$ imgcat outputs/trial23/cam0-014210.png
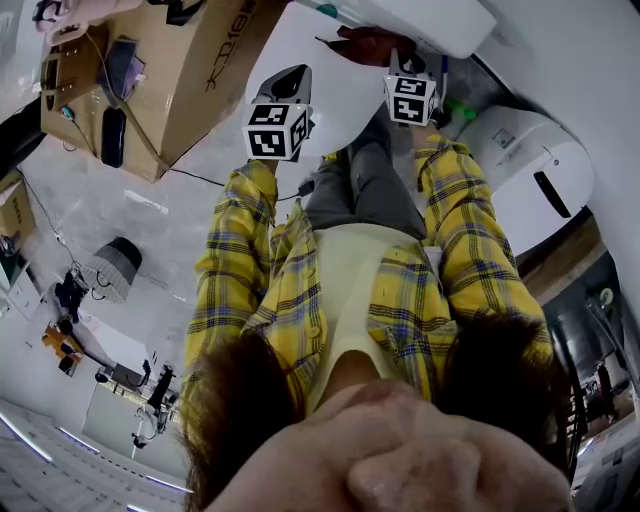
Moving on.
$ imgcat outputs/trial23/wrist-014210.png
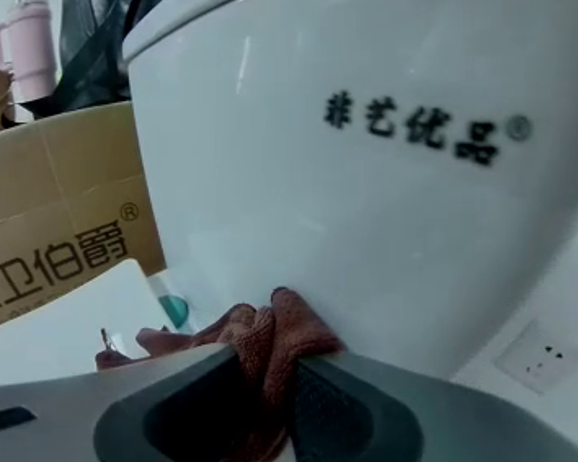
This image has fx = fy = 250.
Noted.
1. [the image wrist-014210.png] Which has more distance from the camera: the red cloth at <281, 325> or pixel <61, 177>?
The farther one is pixel <61, 177>.
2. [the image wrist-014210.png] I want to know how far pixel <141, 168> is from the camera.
The camera is 14.4 in from pixel <141, 168>.
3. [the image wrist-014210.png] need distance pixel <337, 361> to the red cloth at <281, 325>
About 1.1 in, straight-line.
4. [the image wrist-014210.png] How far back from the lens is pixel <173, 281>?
About 12.6 in from the camera.
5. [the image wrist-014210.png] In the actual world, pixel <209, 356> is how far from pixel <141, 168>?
Roughly 15.1 in in a straight line.
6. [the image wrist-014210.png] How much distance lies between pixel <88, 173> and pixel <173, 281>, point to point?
Around 8.6 in.
